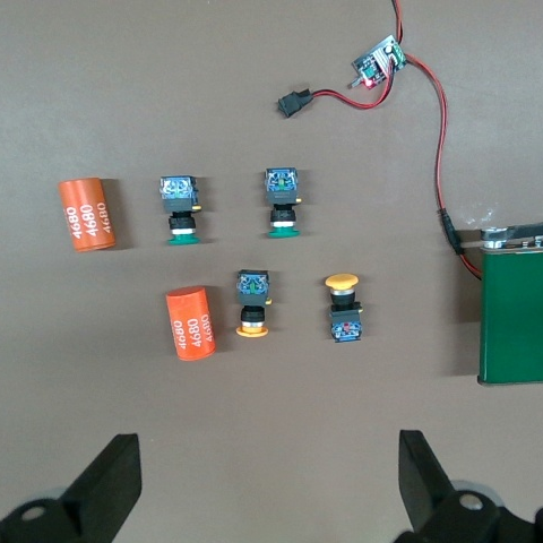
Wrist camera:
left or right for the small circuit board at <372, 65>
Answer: Right.
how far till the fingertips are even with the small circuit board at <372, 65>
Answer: I'd say 33.8 centimeters.
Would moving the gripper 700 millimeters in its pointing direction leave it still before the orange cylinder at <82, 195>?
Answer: no
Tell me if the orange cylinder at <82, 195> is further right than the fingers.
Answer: no
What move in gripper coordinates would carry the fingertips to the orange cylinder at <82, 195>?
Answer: You'd move 23.1 centimeters to the left, 12.4 centimeters up and 32.9 centimeters forward.
